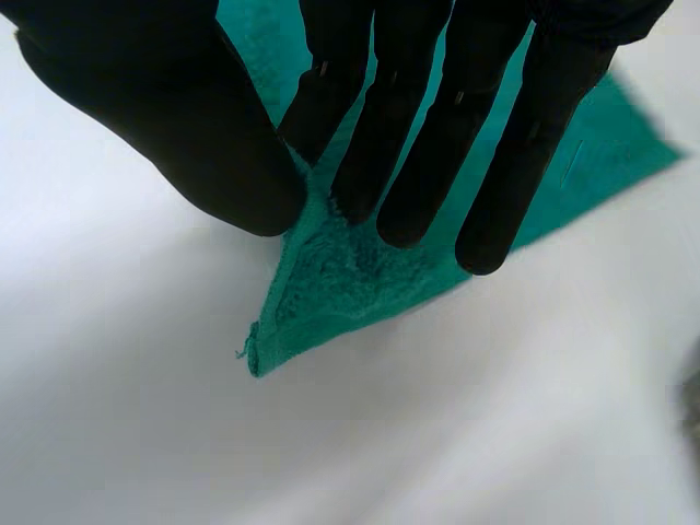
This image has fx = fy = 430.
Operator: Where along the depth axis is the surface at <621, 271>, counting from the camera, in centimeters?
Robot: I'd say 28.6 centimeters.
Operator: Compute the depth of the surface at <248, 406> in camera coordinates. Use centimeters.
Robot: Its depth is about 23.9 centimeters.
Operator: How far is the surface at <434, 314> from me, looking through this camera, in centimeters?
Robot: 26.0 centimeters, roughly.
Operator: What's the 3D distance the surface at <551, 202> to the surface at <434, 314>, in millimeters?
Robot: Best guess: 115 millimeters.
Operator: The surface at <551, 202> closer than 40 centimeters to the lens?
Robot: yes
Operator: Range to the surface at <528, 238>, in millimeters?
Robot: 281 millimeters.
